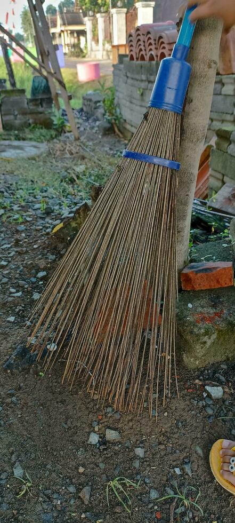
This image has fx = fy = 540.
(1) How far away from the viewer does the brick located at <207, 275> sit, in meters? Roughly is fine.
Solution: Approx. 1.49 meters
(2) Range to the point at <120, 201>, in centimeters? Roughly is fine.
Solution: Approx. 132 centimeters
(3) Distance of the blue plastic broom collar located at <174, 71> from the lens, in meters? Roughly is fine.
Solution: Approx. 1.25 meters
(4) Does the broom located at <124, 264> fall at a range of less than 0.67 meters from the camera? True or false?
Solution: False
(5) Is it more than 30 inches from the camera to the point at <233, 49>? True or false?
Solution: True
